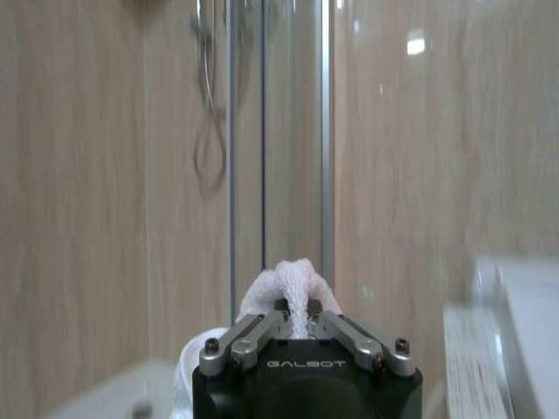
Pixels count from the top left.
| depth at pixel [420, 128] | 74 cm |
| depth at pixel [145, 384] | 100 cm |
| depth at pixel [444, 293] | 70 cm |
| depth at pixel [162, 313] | 109 cm |
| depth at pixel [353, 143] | 81 cm |
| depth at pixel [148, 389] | 98 cm |
